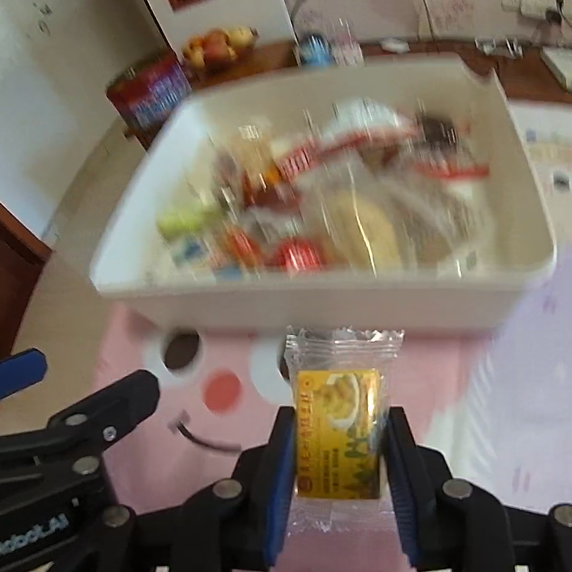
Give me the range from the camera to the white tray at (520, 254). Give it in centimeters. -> Around 22 centimeters.
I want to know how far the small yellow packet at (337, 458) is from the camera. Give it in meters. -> 0.10 meters.
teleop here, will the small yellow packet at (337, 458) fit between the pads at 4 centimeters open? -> yes
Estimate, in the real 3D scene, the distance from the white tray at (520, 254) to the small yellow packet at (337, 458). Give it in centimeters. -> Estimated: 19 centimeters.
